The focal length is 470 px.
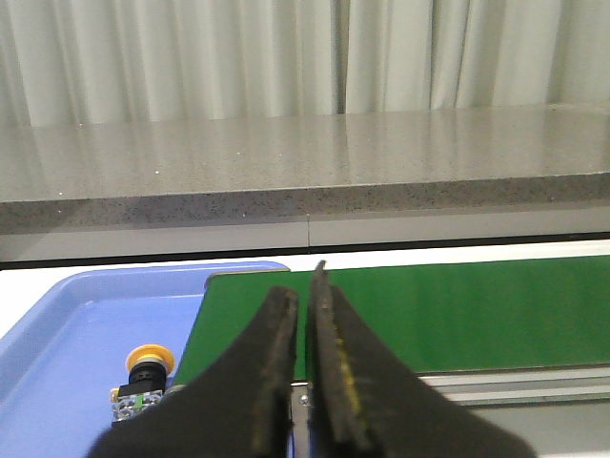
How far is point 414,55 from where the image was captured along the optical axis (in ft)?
3.671

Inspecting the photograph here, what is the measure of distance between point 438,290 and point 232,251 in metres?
0.323

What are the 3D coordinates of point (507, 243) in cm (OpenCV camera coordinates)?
(27.2, 4.9, 63.4)

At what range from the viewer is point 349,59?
1.127 metres

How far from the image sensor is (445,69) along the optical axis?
112.7 cm

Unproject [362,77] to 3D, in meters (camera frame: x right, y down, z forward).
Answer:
(0.140, -0.319, 1.149)

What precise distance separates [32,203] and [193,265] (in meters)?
0.238

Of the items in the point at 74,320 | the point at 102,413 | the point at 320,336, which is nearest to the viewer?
the point at 320,336

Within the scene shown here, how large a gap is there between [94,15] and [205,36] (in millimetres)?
251

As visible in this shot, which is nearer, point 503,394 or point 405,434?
point 405,434

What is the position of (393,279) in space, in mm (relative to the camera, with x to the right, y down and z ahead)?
(80, 65, 427)

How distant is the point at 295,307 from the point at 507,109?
114.3 cm

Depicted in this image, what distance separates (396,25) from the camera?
109.7 centimetres

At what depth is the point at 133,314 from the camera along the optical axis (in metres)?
0.516

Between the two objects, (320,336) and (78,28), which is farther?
(78,28)

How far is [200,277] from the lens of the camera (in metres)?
0.541

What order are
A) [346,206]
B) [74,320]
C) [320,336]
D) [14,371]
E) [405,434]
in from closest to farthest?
[405,434], [320,336], [14,371], [74,320], [346,206]

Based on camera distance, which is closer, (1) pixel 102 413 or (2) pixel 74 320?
(1) pixel 102 413

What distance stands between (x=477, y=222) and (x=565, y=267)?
197mm

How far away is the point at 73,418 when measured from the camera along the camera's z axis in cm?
37.8

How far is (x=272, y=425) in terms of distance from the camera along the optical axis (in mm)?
66

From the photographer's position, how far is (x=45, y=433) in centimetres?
36.3

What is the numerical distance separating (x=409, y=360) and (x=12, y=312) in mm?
452
